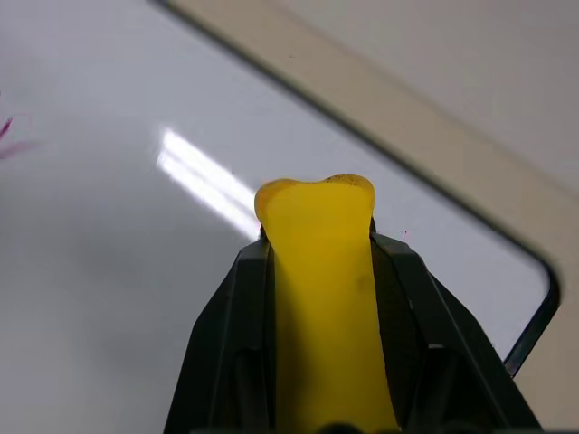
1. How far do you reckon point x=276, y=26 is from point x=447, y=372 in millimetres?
164mm
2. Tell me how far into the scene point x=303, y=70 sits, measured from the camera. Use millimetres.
165mm
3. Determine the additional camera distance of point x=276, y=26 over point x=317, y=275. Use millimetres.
82mm
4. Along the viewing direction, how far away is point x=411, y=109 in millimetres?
163mm
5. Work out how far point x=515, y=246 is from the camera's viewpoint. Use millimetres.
140mm
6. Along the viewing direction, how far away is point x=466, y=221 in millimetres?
143mm
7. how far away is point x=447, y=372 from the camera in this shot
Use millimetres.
63mm
